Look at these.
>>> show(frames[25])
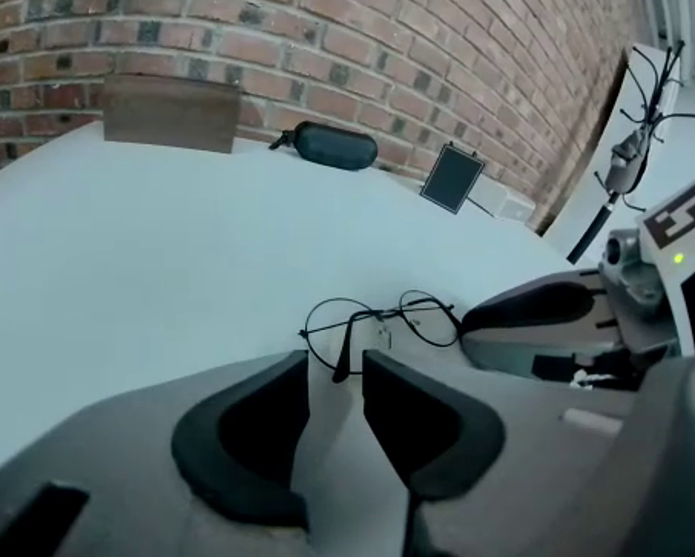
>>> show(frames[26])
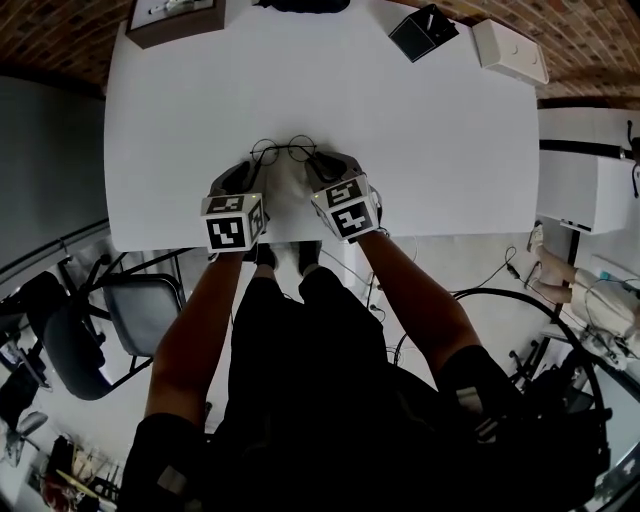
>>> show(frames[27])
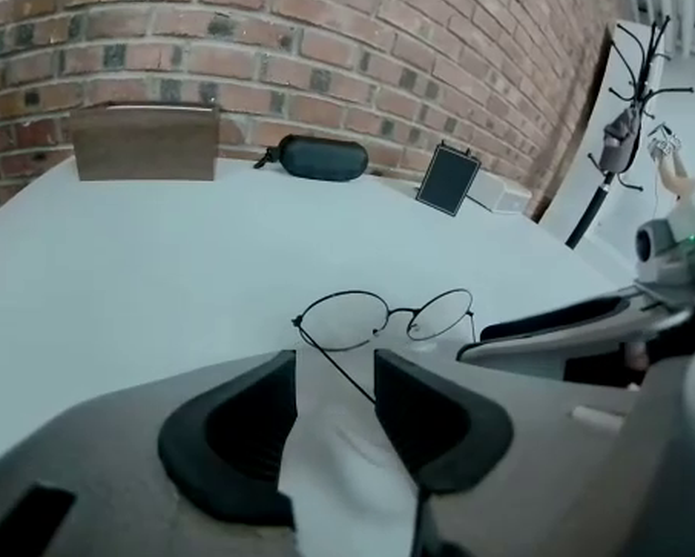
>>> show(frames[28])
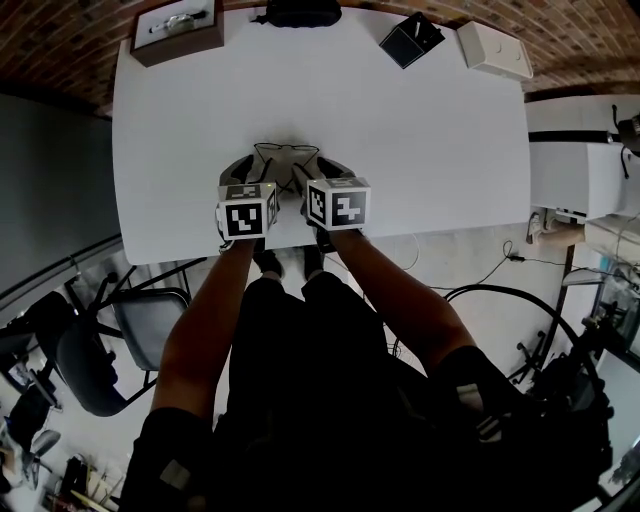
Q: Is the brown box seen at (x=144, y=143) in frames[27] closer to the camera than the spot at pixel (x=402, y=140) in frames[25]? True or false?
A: True.
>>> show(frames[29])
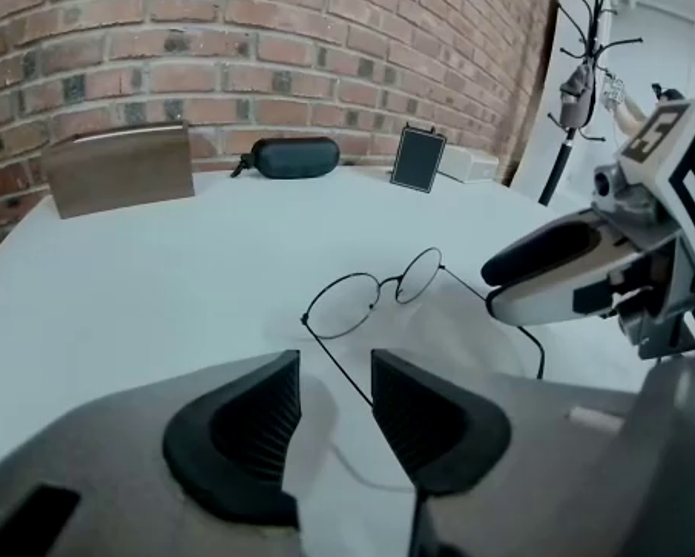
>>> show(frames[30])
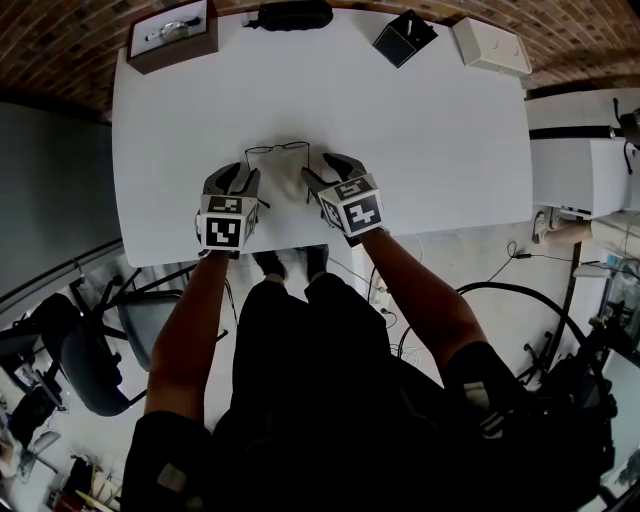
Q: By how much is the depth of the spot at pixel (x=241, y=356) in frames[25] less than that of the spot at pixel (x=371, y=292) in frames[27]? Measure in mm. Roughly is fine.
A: 94
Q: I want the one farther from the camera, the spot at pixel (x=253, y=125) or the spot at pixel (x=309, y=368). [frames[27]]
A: spot at pixel (x=253, y=125)
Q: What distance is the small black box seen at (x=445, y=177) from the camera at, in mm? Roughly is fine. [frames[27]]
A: 387
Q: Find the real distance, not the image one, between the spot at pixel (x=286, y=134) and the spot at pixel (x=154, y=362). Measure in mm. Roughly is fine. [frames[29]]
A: 441
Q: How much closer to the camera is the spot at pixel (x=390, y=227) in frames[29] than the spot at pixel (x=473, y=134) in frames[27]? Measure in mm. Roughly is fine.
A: 244
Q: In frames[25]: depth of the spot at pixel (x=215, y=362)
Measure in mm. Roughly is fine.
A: 110
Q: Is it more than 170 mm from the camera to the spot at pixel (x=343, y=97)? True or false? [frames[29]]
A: True.
